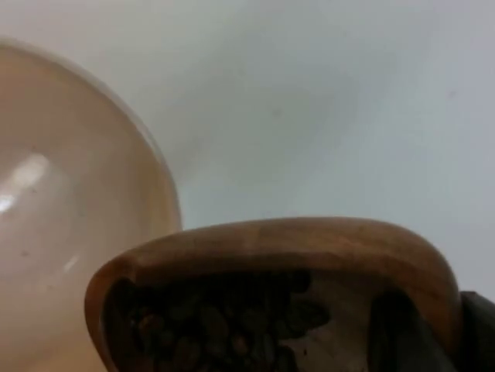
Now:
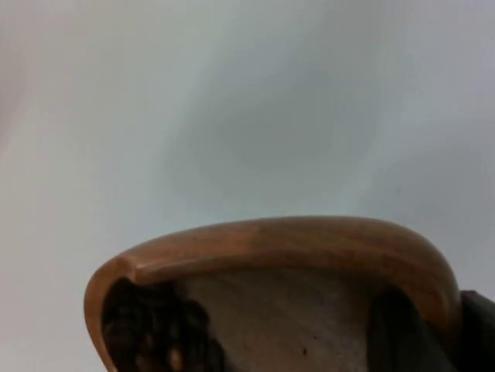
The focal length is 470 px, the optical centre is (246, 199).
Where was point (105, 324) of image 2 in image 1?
moved
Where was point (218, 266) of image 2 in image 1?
moved
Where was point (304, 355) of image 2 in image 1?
moved
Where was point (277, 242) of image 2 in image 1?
moved
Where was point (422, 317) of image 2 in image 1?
on the gripper
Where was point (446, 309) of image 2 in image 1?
on the gripper
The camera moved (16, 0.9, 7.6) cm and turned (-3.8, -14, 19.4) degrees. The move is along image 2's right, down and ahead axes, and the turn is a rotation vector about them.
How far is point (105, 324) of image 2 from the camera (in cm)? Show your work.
In image 1: it moved, so can't triangulate
Estimated depth ~ 12.4 cm
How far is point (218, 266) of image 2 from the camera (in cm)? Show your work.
In image 1: it moved, so can't triangulate
Estimated depth ~ 11.0 cm
